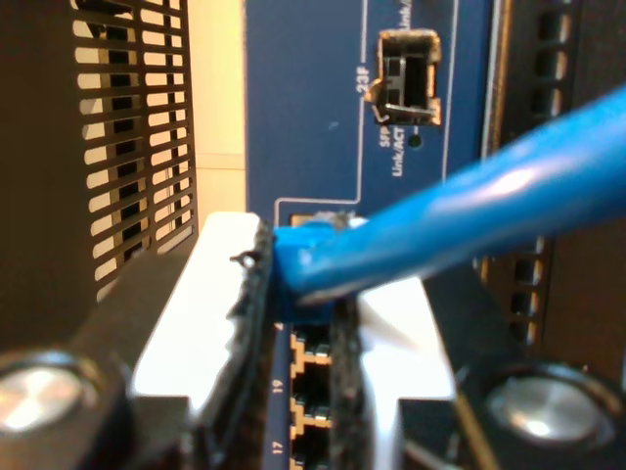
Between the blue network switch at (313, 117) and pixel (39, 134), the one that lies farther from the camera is pixel (39, 134).
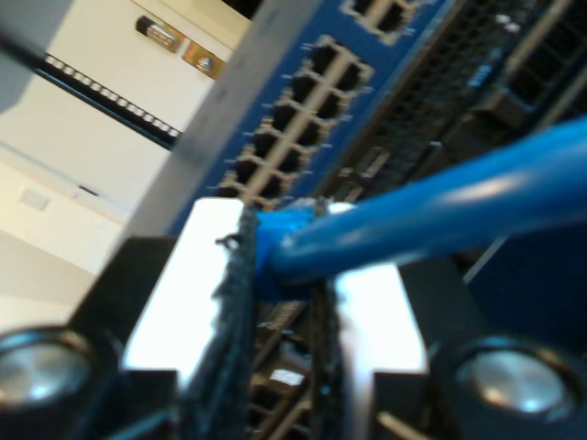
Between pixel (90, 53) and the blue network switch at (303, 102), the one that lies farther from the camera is pixel (90, 53).
